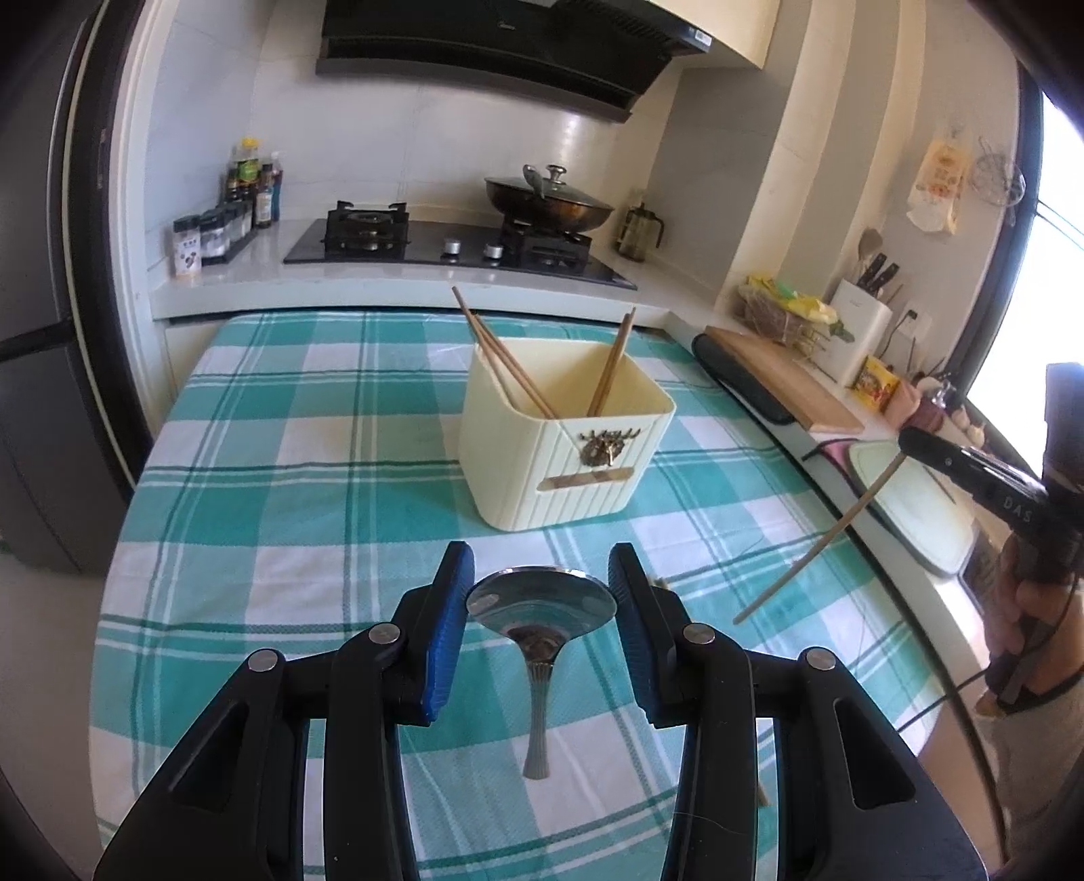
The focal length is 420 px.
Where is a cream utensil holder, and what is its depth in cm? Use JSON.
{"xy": [532, 472], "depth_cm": 32.1}
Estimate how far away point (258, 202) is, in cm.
73.7
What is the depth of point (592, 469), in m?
0.347
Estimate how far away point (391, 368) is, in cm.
52.2
